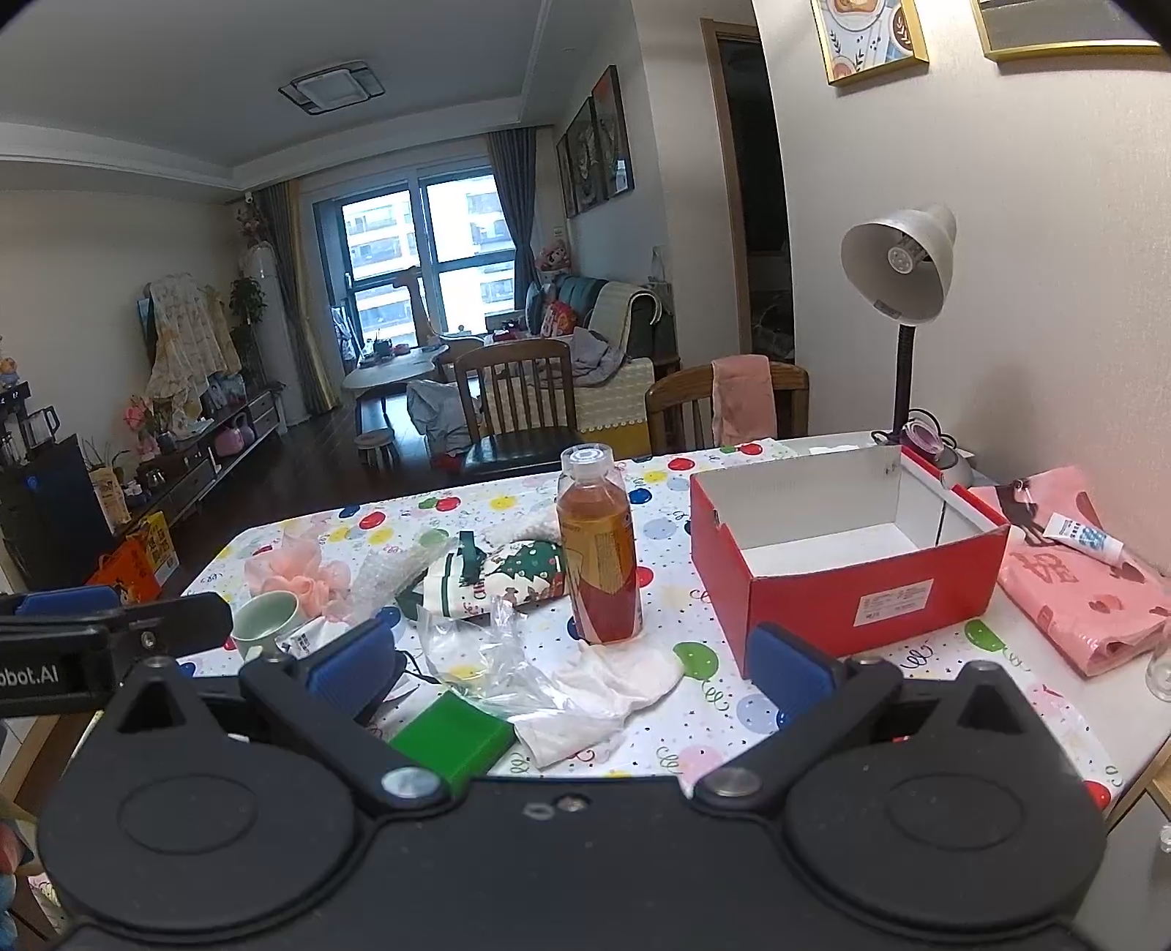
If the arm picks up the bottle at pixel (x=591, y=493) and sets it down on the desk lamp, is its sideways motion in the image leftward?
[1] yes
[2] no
[2]
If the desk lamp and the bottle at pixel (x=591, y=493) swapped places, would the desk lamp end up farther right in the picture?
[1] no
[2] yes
[1]
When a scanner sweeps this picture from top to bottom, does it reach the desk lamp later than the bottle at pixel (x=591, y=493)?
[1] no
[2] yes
[1]
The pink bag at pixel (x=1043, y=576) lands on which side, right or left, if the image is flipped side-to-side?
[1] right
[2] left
[2]
